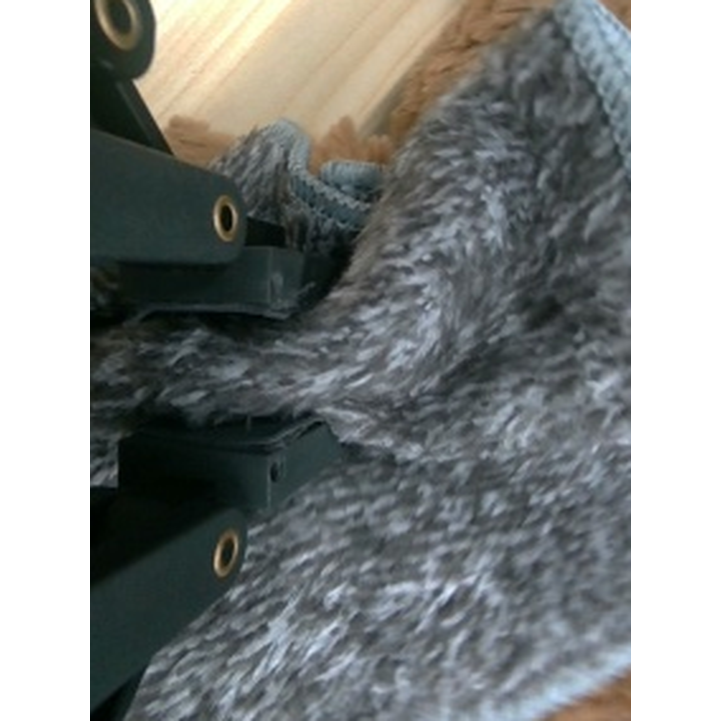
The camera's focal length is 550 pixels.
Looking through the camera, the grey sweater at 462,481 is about 4.3 inches away.
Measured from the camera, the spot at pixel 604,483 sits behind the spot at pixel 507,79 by 1.0 inches.
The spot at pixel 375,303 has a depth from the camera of 3.1 inches.
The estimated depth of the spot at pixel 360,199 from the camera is 3.7 inches.
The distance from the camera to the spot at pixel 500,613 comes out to 4.6 inches.
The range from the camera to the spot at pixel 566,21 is 2.9 inches.
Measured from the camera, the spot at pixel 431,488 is 4.3 inches away.
